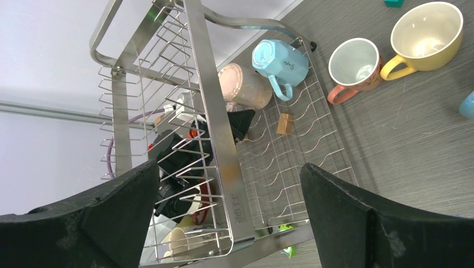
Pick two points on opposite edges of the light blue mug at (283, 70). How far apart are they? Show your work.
Physical size ≈ 12.5 cm
Opposite edges: (253, 50), (300, 82)
Size in pixels = √((300 − 253)² + (82 − 50)²) = 57 px
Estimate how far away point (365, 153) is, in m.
0.478
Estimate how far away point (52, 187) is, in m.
0.794
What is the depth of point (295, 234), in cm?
31.1
